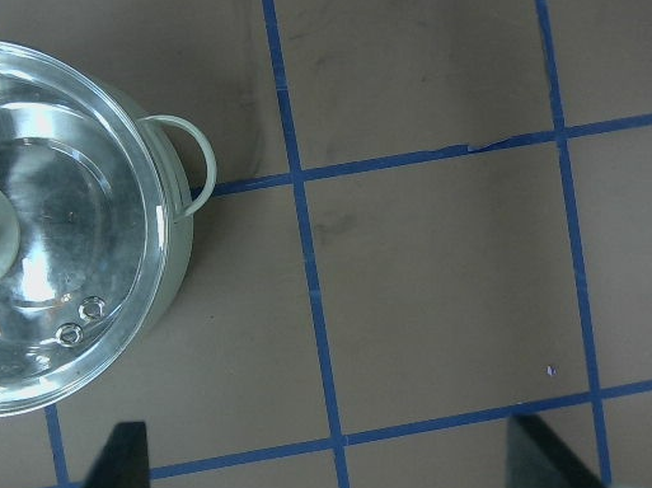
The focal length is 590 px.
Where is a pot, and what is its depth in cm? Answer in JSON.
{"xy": [31, 209], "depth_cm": 43.0}
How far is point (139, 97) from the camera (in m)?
0.503
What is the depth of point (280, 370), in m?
0.516
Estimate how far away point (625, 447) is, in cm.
53.0
